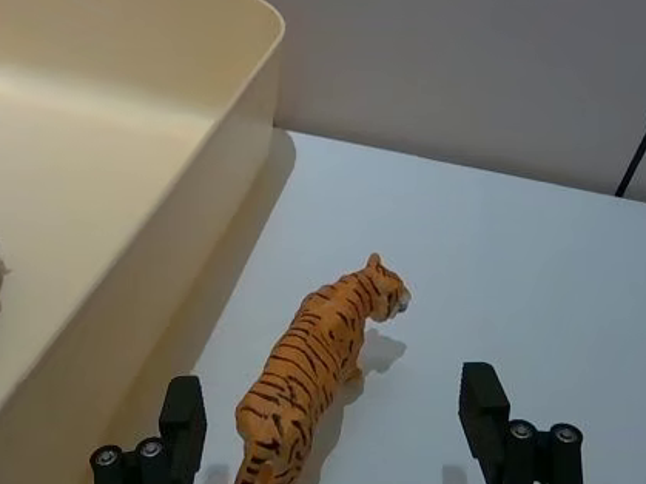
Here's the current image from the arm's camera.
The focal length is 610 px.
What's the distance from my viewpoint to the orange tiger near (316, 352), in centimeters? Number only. 19.0
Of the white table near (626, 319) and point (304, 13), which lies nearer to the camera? white table near (626, 319)
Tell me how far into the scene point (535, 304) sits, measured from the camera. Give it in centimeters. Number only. 29.2
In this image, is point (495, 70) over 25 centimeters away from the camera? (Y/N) Y
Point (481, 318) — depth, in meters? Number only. 0.281
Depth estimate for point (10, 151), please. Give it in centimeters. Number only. 33.2
